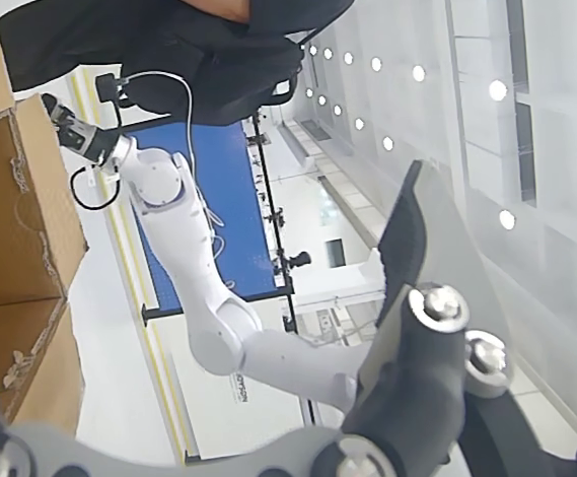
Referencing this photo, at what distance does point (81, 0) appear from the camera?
4.090 ft

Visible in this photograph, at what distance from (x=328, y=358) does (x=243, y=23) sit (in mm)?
874

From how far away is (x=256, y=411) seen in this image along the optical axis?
4.00 metres

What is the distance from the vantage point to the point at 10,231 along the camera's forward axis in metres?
0.48

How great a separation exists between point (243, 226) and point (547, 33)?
3.71 meters

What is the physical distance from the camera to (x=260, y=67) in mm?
1301

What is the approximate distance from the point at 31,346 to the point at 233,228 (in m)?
3.01

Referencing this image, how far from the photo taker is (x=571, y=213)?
5.27 m

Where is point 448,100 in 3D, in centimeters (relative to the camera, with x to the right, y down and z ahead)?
(190.3, -163.9, 609.8)

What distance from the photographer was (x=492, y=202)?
20.002ft

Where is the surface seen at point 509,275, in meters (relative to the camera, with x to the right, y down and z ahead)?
(2.406, 0.373, 6.114)

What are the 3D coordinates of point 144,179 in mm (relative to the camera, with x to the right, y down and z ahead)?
(-230, -92, 764)

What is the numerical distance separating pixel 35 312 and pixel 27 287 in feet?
0.10

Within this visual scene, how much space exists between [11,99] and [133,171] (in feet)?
1.09

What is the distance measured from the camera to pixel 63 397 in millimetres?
484

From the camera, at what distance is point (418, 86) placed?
21.472ft

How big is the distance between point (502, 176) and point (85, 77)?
15.449 ft

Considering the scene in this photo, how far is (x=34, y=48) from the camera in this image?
1.30m
